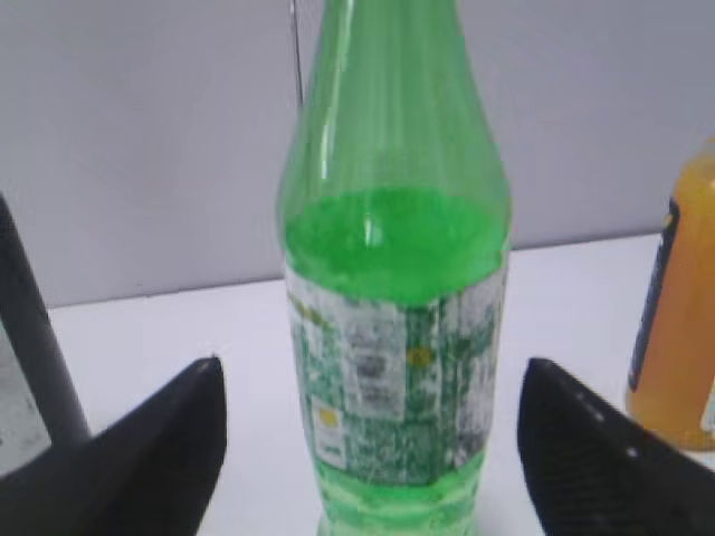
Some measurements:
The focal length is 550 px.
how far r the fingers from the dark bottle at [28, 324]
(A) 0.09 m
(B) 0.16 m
B

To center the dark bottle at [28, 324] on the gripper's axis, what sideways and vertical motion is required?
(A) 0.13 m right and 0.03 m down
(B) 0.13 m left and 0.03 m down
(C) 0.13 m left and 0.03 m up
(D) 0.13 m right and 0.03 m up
B

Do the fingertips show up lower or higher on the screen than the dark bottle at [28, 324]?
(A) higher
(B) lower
B

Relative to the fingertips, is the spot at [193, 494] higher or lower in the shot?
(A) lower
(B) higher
A

